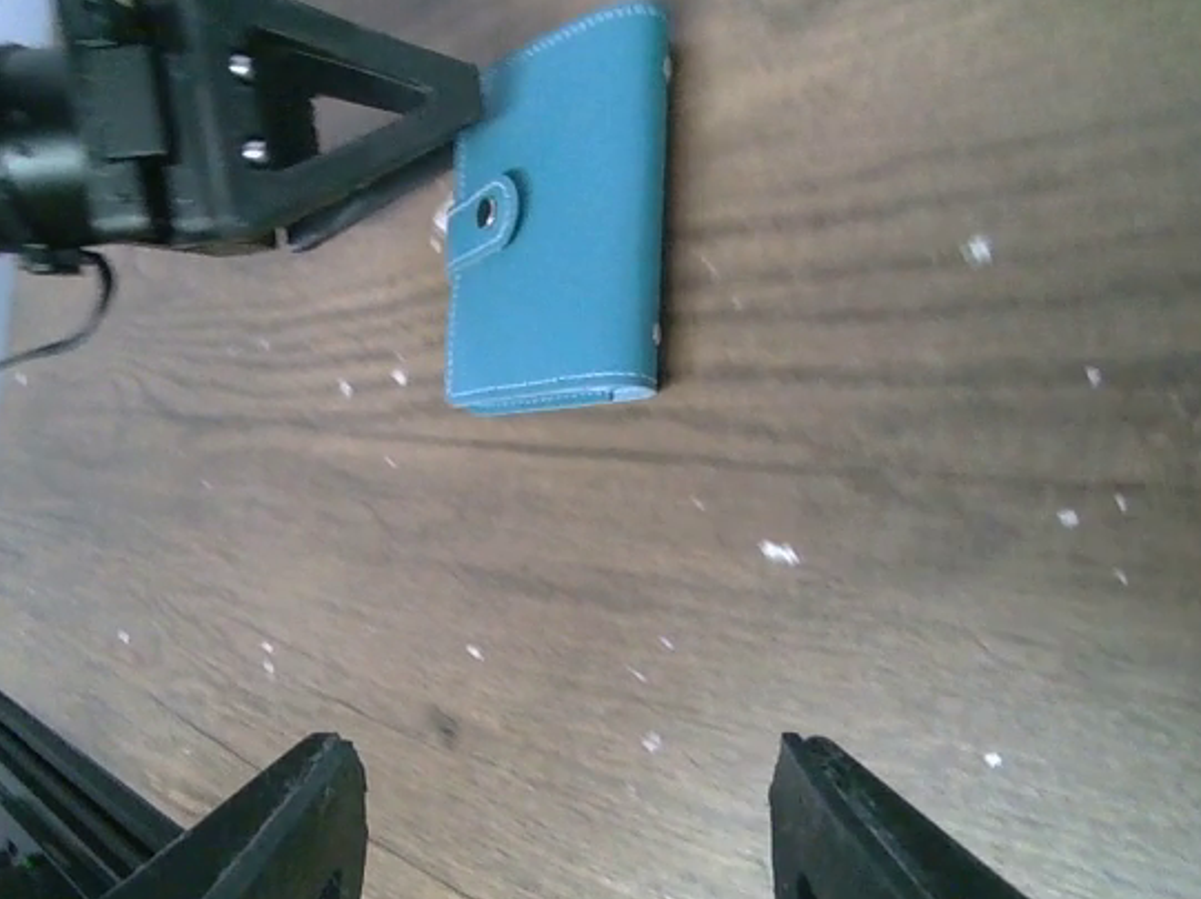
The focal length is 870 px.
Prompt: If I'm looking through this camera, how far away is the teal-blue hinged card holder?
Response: Roughly 9 in.

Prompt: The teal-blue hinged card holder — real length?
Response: Roughly 4 in.

